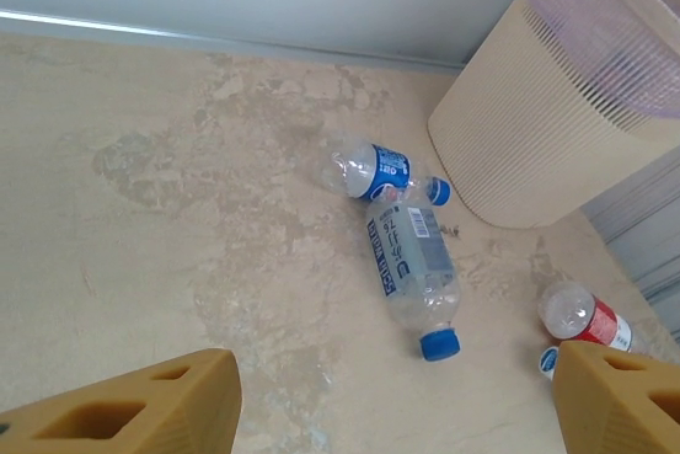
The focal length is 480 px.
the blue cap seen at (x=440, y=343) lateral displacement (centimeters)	right by 4.1
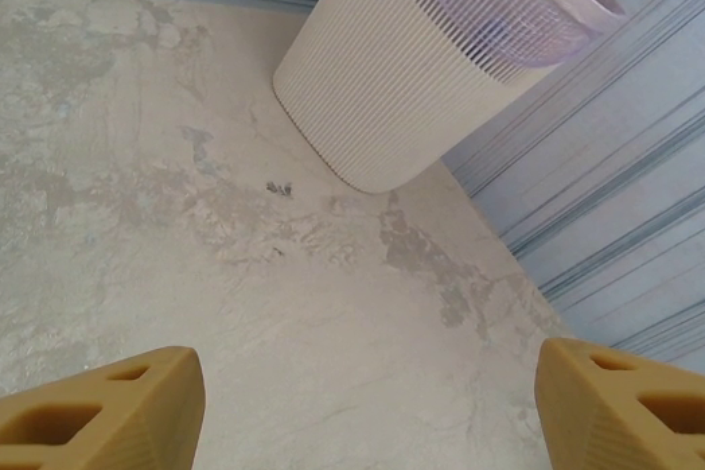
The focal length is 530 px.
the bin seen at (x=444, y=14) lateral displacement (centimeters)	right by 6.5
